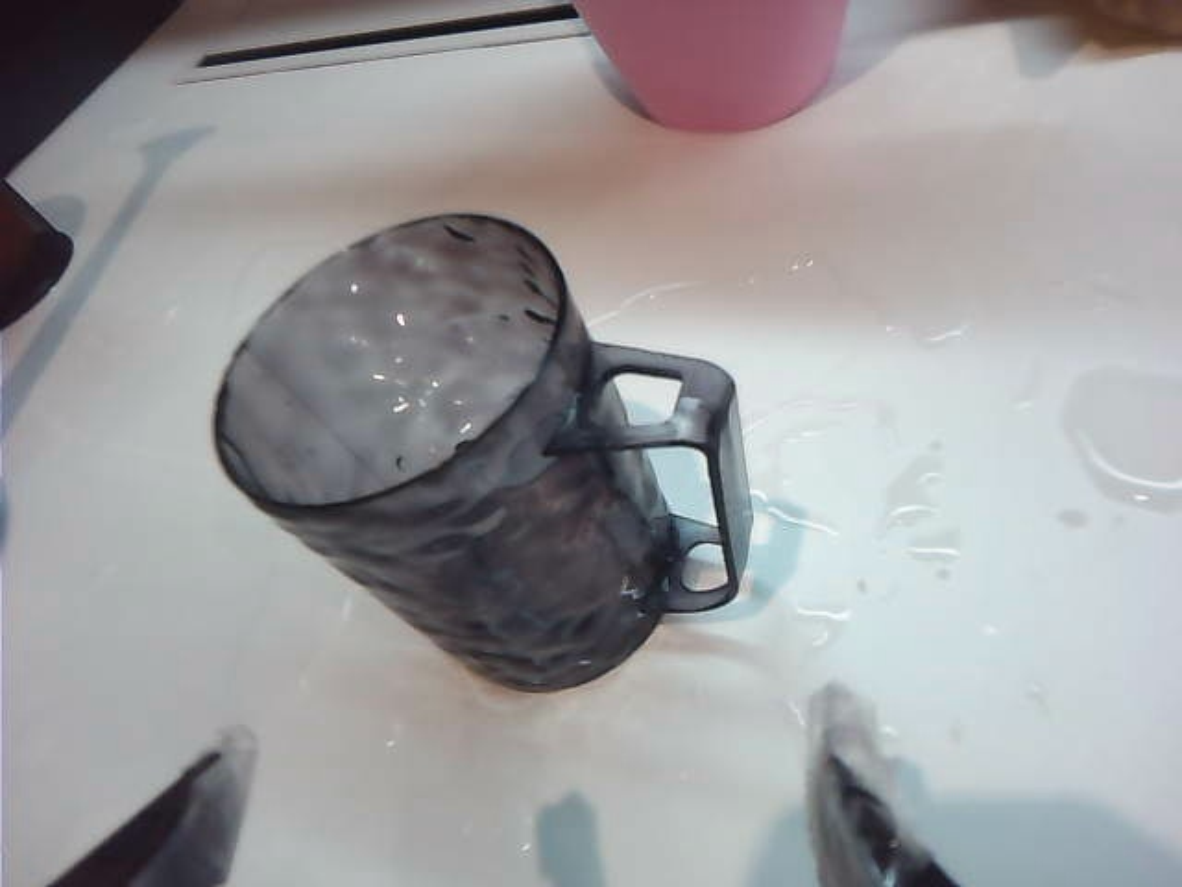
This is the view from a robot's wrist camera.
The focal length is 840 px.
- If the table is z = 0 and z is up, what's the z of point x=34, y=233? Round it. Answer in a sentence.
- Its height is 1 inch.
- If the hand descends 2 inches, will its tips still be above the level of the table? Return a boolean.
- True
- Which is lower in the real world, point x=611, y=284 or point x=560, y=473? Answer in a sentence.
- Point x=611, y=284 is lower.
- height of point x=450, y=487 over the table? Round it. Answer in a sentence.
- Its height is 4 inches.
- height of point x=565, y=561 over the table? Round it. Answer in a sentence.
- It's 2 inches up.
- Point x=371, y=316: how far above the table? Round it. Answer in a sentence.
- It's 3 inches up.
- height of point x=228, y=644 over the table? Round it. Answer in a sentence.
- It's 0 inches up.
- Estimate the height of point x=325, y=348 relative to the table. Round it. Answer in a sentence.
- It's 3 inches up.
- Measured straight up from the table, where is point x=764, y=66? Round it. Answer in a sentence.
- It's 1 inch up.
